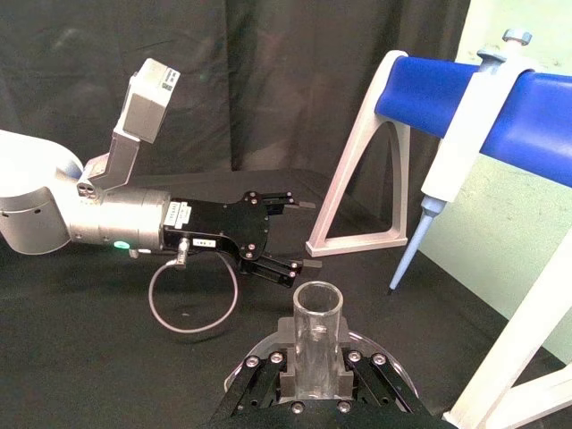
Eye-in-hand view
Please estimate how far the spot at (501, 369) lies from the spot at (29, 281). Give it in millimeters. Number only.
Answer: 480
Please estimate how far the spot at (330, 27) lies from the spot at (216, 379). Give it in millimeters. Number only.
Answer: 669
Please estimate how far the spot at (45, 119) lies from the spot at (522, 320). Give it in millimeters. Number only.
Answer: 743
Which has the larger distance to the camera, the spot at (330, 27) or the spot at (522, 320)?
Answer: spot at (330, 27)
